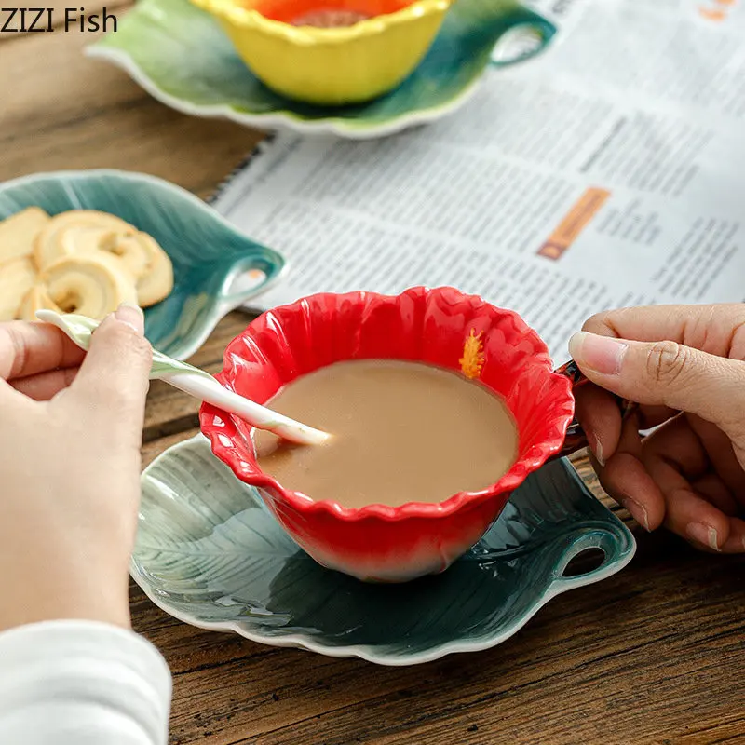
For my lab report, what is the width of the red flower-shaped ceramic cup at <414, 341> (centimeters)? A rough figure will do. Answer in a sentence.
The width across the red flower-shaped ceramic cup at <414, 341> works out to 12 centimeters.
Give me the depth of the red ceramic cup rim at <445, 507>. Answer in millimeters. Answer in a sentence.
In this image, the depth of the red ceramic cup rim at <445, 507> is roughly 485 millimeters.
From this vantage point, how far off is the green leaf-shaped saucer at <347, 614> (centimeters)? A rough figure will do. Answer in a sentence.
The depth of the green leaf-shaped saucer at <347, 614> is 53 centimeters.
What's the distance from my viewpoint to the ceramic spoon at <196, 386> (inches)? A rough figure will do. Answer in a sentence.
The ceramic spoon at <196, 386> is at a depth of 20 inches.
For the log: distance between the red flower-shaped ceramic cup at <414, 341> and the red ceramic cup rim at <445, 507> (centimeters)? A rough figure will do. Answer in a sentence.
As the crow flies, the red flower-shaped ceramic cup at <414, 341> to the red ceramic cup rim at <445, 507> is 9 centimeters.
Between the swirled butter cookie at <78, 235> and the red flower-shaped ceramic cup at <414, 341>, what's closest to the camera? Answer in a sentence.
Weighing the swirled butter cookie at <78, 235> against the red flower-shaped ceramic cup at <414, 341> for camera distance, the nearer is the red flower-shaped ceramic cup.
